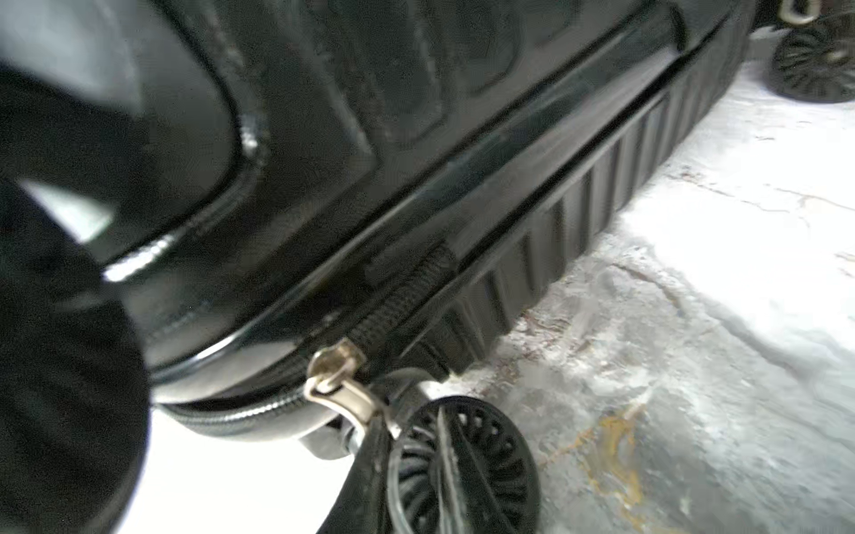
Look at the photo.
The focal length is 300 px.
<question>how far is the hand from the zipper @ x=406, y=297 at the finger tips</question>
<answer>roughly 4.2 cm</answer>
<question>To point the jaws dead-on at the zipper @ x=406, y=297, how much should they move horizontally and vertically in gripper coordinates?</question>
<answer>0.4 cm left, then 4.0 cm up</answer>
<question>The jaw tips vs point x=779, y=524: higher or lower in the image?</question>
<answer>higher</answer>
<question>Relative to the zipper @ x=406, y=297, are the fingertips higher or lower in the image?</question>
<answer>lower</answer>
